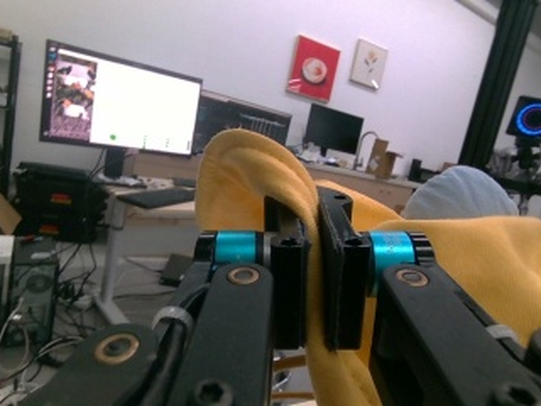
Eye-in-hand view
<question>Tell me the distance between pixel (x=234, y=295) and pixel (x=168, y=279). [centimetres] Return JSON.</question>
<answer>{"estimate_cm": 222.8}</answer>
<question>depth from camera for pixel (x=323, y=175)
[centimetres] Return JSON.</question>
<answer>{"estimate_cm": 307.5}</answer>
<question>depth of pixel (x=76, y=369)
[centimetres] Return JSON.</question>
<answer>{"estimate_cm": 5.1}</answer>
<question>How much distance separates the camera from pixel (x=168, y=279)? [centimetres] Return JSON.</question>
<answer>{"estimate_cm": 216.7}</answer>
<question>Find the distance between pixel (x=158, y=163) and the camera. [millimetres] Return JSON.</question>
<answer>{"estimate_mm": 2368}</answer>
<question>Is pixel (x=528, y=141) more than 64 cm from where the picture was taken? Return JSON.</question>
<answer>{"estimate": true}</answer>
